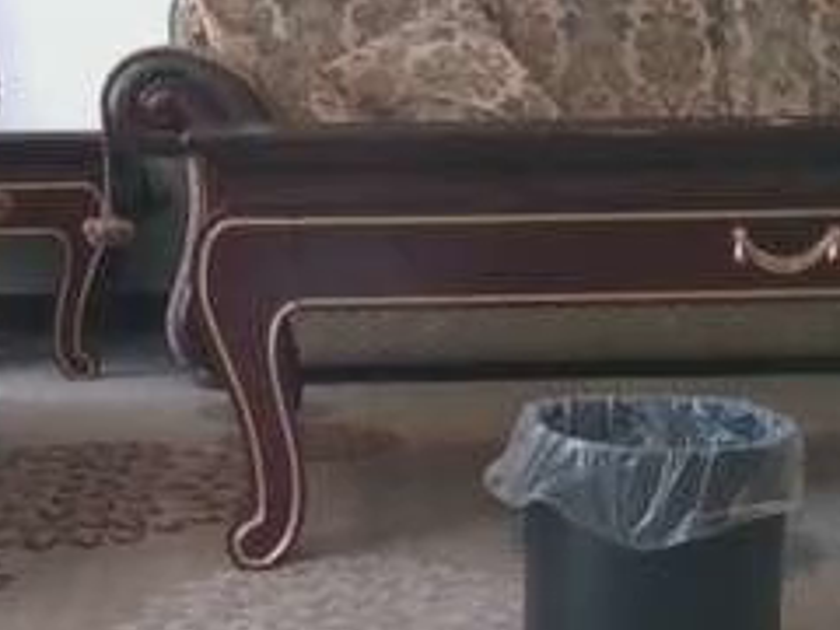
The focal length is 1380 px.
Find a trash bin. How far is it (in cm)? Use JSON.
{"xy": [659, 502], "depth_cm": 104.1}
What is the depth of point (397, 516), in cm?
183.0
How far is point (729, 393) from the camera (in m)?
2.573
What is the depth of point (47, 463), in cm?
212.2
